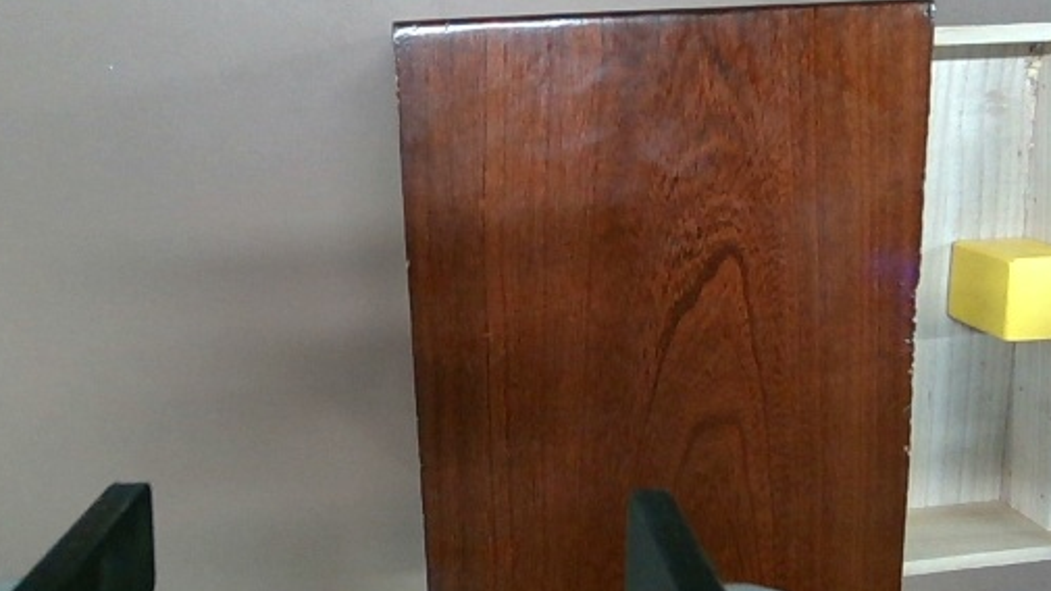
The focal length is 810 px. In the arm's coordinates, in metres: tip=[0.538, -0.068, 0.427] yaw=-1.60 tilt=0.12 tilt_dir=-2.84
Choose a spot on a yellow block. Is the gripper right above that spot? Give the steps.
Yellow block: at (1016, 288)
Where the gripper would land: (403, 240)
Gap right in the picture ≈ 0.346 m
Gap up in the picture ≈ -0.052 m
Picture right, in the arm's axes = (cos(yaw), sin(yaw)) = (cos(-1.60), sin(-1.60)) = (-0.029, -1.000)
Picture up, in the arm's axes = (-sin(yaw), cos(yaw)) = (1.000, -0.029)
Move = gap right × picture right + gap up × picture up = 0.346 × (-0.029, -1.000) + (-0.052) × (1.000, -0.029) = (-0.062, -0.344) m
Target = tip + move = (0.538, -0.068) + (-0.062, -0.344) = (0.476, -0.412) m
Distance to move = √((-0.062)² + (-0.344)²) = 0.350 m
Lined up (within 0.02 m)? 0.350 ≥ 0.02, so no
